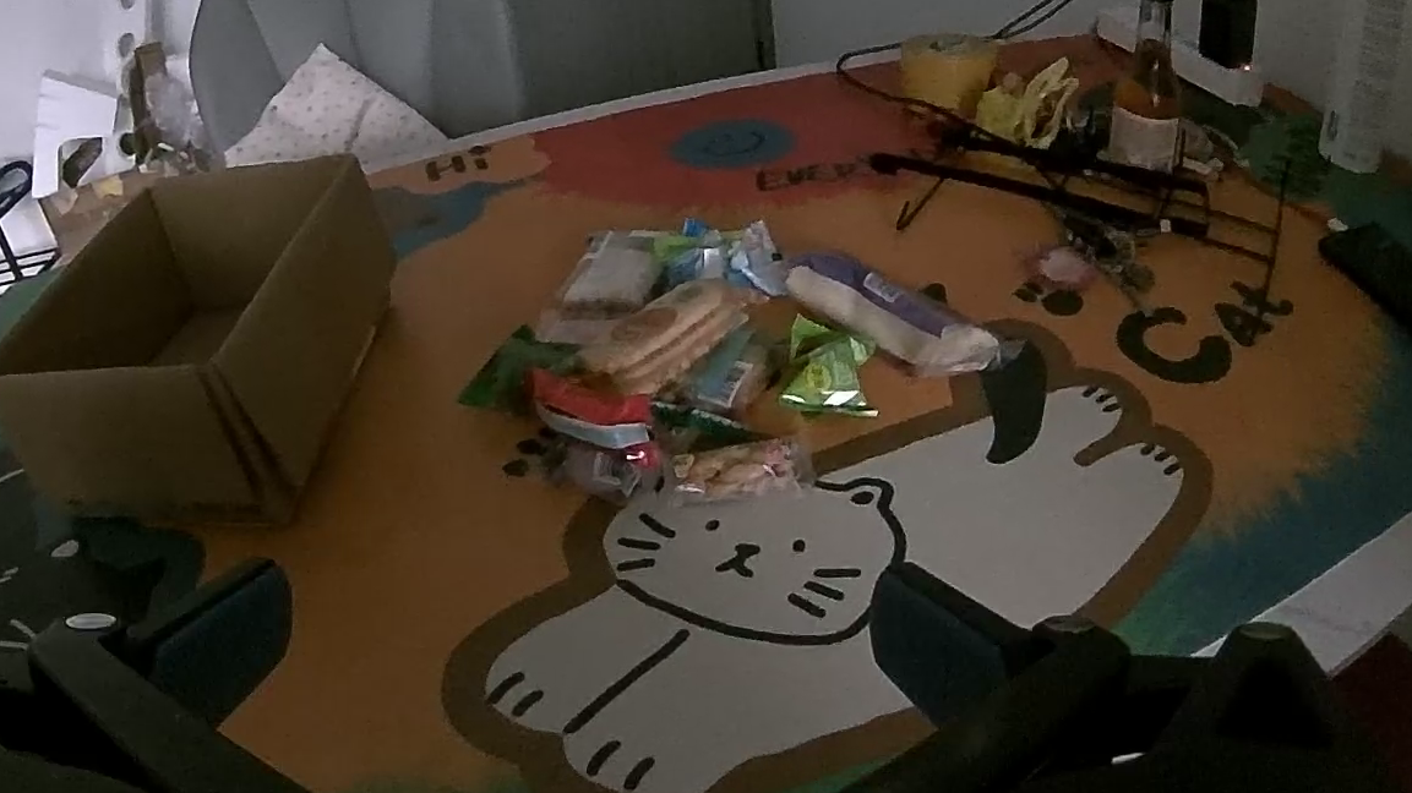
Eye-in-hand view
### With y measured downward from the top of the image, whose center has the lower y number, the small brown bottle located at (1149, 80) or the biscuit pack?
the small brown bottle

### If this photo were flipped left-to-right, would the biscuit pack appear to the right or left of the small brown bottle located at (1149, 80)?
right

### Of the biscuit pack or the small brown bottle located at (1149, 80), which one would someone be wrong to call the one on the left in this photo?
the small brown bottle

### In pixel coordinates where y counts downward from the top row, which of the biscuit pack or the small brown bottle located at (1149, 80) has the larger y value?
the biscuit pack

